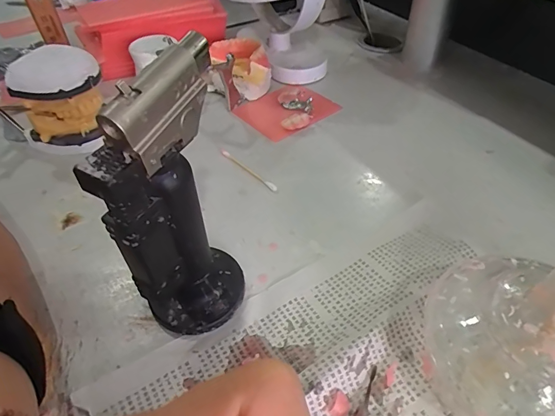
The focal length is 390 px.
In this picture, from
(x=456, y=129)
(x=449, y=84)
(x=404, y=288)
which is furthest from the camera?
(x=449, y=84)

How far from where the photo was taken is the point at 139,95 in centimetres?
14.5

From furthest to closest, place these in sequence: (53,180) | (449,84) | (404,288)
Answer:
(449,84) → (53,180) → (404,288)

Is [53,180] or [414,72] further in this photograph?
[414,72]

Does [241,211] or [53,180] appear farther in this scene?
[53,180]

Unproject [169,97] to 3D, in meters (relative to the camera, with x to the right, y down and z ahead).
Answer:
(-0.043, -0.044, 0.156)

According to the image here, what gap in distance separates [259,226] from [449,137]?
0.218 metres

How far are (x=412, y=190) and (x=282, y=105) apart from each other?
0.169 m

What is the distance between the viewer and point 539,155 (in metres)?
0.358

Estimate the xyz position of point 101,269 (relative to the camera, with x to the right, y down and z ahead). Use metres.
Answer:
(-0.122, 0.043, 0.270)

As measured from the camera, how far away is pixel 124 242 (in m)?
0.169

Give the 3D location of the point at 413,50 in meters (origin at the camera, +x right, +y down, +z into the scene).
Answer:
(0.166, -0.193, 0.479)

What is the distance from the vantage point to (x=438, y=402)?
20.6 cm

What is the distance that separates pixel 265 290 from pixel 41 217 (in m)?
0.190

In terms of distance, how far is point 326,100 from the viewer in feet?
1.379

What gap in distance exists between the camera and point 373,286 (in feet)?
0.833

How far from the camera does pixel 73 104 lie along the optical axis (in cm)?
33.0

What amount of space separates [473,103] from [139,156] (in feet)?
1.284

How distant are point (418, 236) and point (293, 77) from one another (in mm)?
254

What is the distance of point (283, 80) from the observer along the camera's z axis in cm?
45.5

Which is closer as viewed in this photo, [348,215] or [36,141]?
[348,215]

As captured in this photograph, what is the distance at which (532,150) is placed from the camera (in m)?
0.363

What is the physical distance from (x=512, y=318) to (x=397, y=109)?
0.981 feet
